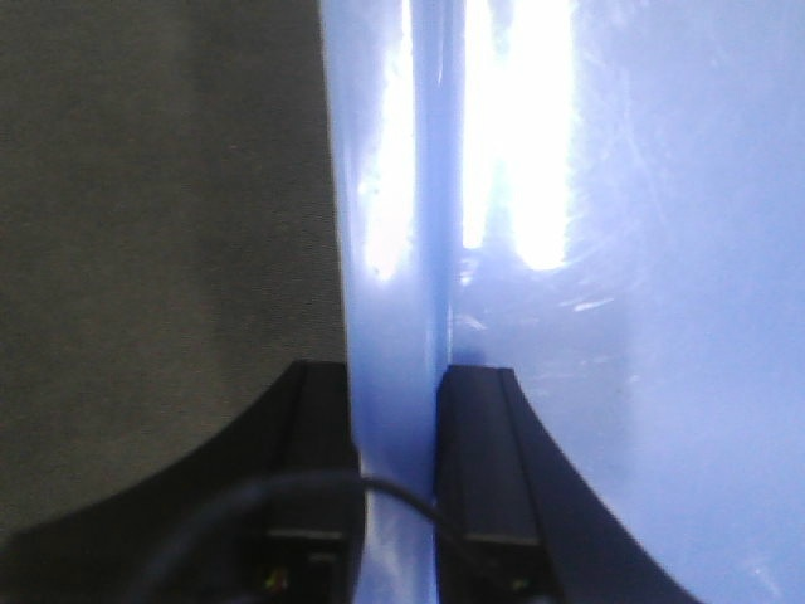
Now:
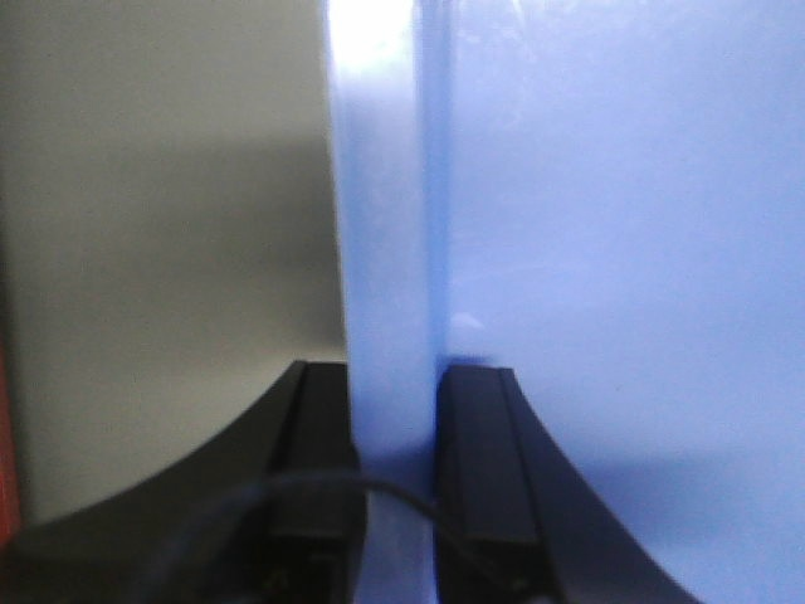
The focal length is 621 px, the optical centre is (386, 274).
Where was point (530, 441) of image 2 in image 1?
[528, 440]
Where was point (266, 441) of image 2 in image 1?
on the gripper
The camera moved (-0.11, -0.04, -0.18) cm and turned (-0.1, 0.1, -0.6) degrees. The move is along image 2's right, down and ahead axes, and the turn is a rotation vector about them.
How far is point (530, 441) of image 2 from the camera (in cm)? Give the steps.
Match in image 1: (528, 440)
Lens distortion: small
With the camera's turn undone = (528, 440) rotated by (0.1, -0.1, 0.6) degrees = (525, 440)
Parallax in x = 525 − 530 = -5 px, too small to triangulate
Estimated depth ≈ 8.9 cm
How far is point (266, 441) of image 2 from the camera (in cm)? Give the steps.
Match in image 1: it moves with the camera, so can't triangulate
Estimated depth ≈ 8.3 cm
